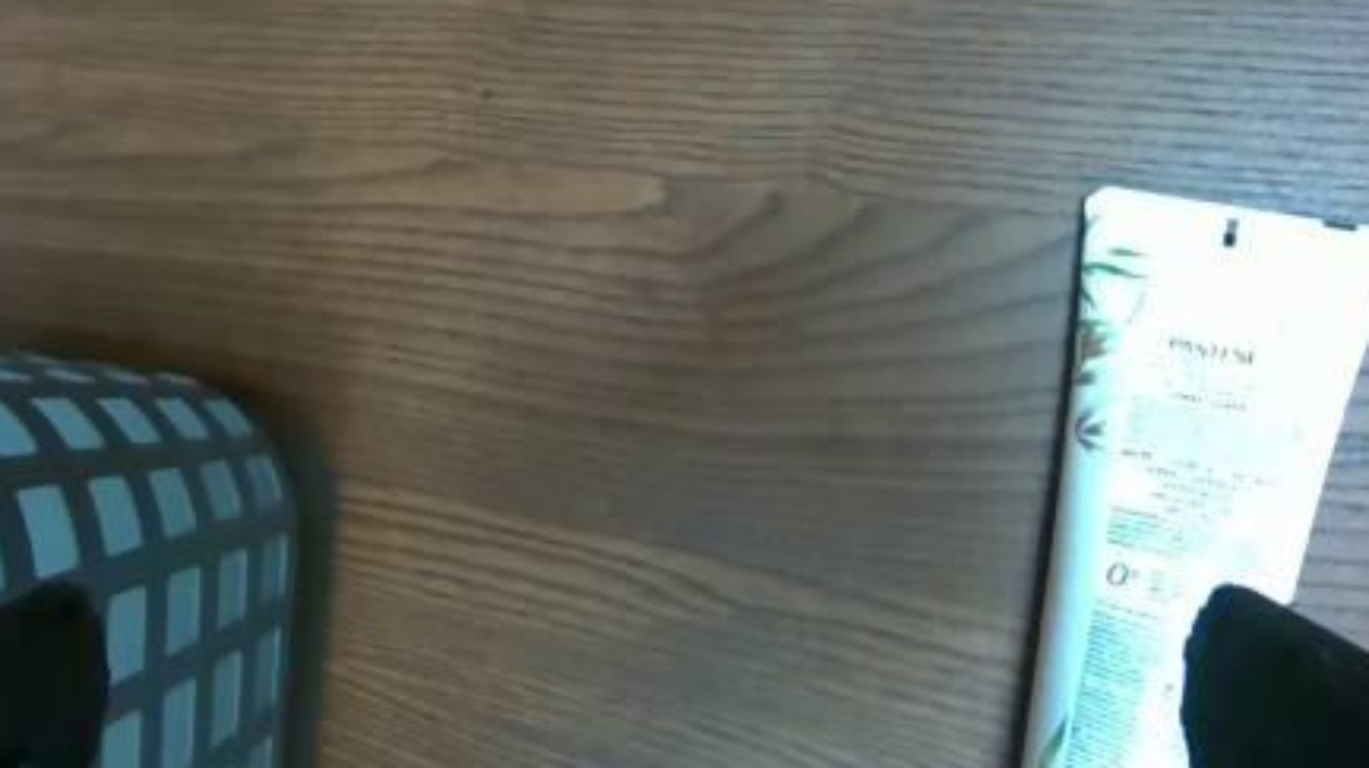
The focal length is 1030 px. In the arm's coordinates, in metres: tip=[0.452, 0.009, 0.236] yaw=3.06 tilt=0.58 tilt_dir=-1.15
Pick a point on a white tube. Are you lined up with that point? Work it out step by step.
White tube: at (1234, 292)
Going straight down, the gripper lands at: (858, 423)
Error right in the image ~ 0.103 m
Error up in the image ~ 0.041 m
Image right, in the arm's axes = (cos(yaw), sin(yaw)) = (cos(3.06), sin(3.06)) = (-0.997, 0.082)
Image up, in the arm's axes = (-sin(yaw), cos(yaw)) = (-0.082, -0.997)
Move = error right * image right + error up * image up = 0.103 * (-0.997, 0.082) + 0.041 * (-0.082, -0.997) = (-0.106, -0.032) m
Goal = tip + move = (0.452, 0.009) + (-0.106, -0.032) = (0.346, -0.023) m
Length of the move = sqrt((-0.106)**2 + (-0.032)**2) = 0.111 m
Lined up (within 0.02 m)? 0.111 >= 0.02, so no
